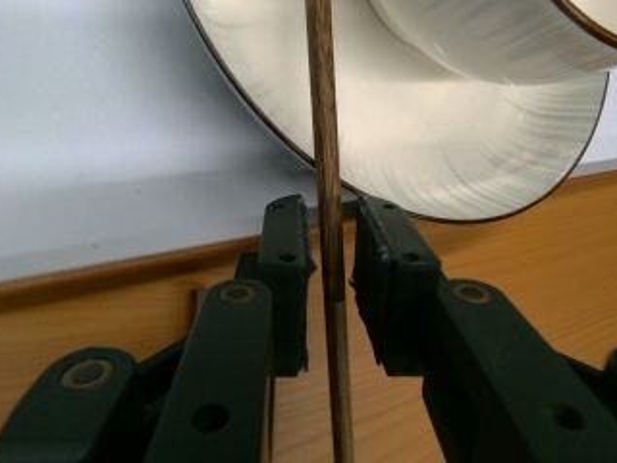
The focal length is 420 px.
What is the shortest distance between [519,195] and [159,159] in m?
0.118

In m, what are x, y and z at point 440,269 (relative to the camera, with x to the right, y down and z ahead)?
(0.024, 0.007, 0.077)

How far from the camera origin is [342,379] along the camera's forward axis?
0.310 ft

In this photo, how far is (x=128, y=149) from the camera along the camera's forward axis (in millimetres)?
117

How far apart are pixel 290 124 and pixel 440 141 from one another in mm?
63

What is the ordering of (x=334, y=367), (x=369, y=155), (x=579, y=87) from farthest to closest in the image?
(x=579, y=87) > (x=369, y=155) > (x=334, y=367)

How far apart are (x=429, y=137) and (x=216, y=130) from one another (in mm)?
77

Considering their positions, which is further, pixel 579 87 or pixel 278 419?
pixel 579 87

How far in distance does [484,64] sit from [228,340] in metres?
0.101

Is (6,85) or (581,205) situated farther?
(581,205)

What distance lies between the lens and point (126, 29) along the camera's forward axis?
11.8cm

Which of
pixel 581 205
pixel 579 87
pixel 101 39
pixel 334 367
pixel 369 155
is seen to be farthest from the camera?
pixel 581 205

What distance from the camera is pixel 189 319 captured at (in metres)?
0.118

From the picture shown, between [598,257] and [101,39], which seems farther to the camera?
[598,257]

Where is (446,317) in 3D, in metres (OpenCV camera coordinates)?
(0.023, 0.014, 0.069)

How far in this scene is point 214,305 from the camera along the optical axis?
6.9 cm

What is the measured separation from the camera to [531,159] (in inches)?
6.19

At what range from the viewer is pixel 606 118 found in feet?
0.713

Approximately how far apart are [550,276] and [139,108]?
0.581 feet

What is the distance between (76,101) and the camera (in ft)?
0.366

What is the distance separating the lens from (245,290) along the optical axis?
0.073m

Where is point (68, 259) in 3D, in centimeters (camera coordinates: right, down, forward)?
(-6.3, 0.7, 10.9)

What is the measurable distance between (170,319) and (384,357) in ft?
0.205
